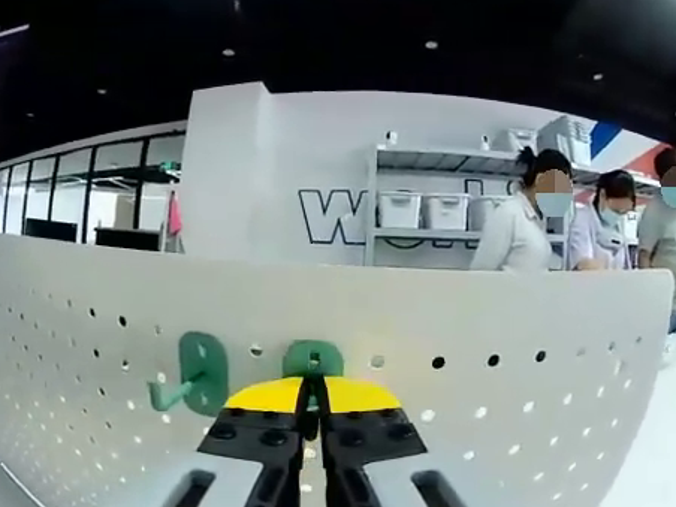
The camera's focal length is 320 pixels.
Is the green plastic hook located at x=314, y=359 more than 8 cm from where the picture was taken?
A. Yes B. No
A

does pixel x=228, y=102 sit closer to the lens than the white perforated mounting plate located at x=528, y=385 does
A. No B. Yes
A

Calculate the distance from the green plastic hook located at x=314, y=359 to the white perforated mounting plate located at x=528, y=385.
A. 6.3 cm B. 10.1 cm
B

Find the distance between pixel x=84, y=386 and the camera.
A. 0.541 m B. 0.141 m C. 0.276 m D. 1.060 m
B

